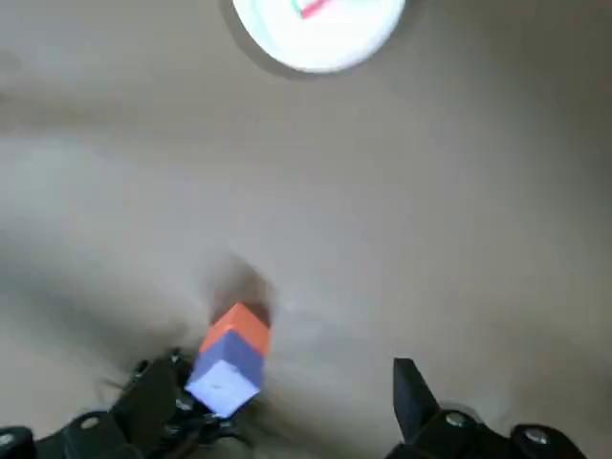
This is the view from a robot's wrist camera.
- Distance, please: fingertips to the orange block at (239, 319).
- That's about 34.0cm.
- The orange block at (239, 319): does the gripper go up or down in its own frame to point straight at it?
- For pointing at the orange block at (239, 319), the required vertical shift in the gripper's frame is down.
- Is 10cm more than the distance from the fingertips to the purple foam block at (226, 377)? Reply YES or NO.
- NO
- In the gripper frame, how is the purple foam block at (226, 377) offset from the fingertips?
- The gripper should go 8.2cm to the left, 13.6cm down and 23.9cm forward.
